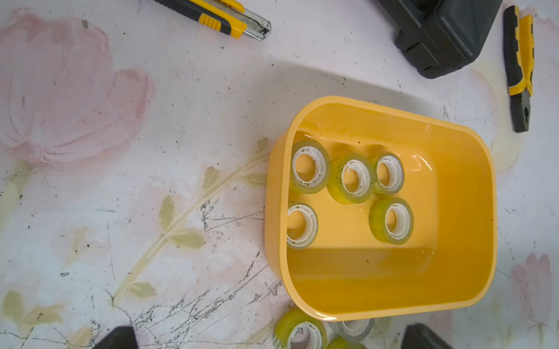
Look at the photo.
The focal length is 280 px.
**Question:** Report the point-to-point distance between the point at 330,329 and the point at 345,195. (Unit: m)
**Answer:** 0.124

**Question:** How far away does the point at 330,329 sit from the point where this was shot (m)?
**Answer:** 0.276

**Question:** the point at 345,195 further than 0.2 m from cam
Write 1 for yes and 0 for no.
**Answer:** 1

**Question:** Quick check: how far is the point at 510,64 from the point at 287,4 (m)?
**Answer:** 0.349

